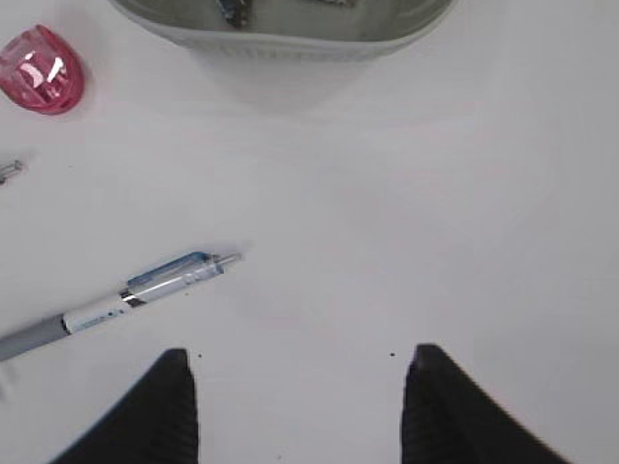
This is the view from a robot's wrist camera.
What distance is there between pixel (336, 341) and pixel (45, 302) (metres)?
Roughly 0.156 metres in a straight line.
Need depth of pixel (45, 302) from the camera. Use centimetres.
Somewhere near 35.1 centimetres.
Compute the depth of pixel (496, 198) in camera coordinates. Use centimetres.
It's 35.3 centimetres away.
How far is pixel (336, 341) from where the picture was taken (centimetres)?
That's 35.6 centimetres.
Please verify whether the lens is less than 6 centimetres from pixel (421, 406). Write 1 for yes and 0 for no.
0
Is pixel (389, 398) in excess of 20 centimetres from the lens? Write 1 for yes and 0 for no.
1
